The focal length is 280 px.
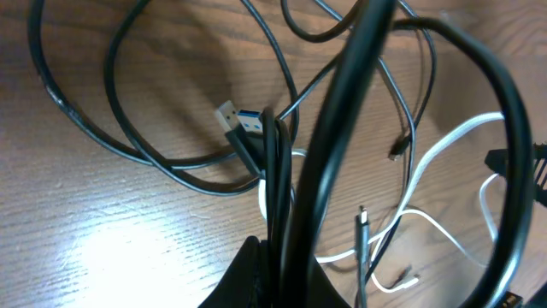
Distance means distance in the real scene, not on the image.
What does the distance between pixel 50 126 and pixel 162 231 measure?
0.085m

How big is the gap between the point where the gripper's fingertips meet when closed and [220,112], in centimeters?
11.4

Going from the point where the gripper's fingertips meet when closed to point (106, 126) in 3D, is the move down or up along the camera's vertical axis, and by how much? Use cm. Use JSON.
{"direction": "up", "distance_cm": 5.0}

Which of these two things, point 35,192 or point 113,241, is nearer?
point 35,192

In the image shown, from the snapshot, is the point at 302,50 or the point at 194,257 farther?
the point at 302,50

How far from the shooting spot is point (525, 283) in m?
0.515

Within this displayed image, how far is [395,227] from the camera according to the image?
0.300m

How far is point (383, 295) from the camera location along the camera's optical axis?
299 mm

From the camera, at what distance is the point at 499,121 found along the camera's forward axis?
1.330 feet

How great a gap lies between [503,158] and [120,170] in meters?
0.327

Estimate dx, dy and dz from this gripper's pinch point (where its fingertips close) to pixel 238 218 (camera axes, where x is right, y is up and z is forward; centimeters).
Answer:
(-2.6, -1.3, 10.8)

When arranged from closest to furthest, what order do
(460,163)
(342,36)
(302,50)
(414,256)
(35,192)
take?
(35,192)
(302,50)
(342,36)
(414,256)
(460,163)

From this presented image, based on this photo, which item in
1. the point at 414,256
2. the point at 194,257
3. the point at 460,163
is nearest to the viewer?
the point at 194,257

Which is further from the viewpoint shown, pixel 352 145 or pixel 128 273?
pixel 352 145

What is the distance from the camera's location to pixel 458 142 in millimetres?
353

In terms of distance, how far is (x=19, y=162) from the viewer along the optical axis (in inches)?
5.45

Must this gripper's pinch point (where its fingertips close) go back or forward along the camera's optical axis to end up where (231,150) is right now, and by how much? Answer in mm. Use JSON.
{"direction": "forward", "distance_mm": 101}

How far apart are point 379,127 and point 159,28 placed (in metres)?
0.210

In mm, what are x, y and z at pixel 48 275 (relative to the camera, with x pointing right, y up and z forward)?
(-123, -65, 148)

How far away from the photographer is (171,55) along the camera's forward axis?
0.560 ft

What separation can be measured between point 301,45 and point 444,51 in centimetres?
20.7

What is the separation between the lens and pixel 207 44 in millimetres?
181

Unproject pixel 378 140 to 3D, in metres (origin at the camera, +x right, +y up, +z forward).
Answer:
(0.101, 0.014, 0.274)

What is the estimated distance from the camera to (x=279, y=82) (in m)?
0.211

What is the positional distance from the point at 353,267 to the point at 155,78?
0.240 metres

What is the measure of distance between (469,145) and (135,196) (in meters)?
0.399

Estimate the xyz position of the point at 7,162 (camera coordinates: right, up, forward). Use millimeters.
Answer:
(-133, -4, 136)
